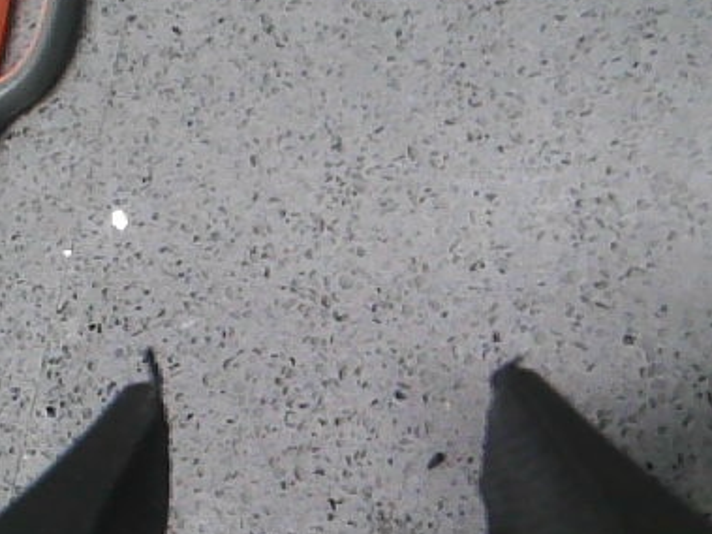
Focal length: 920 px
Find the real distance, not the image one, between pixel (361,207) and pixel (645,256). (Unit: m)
0.073 metres.
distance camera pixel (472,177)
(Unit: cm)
24.2 centimetres.
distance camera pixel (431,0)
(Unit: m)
0.262 metres.
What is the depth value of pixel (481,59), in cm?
25.2 centimetres.
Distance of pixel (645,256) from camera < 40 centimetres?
Yes.
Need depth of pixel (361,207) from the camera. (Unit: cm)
24.8 centimetres.
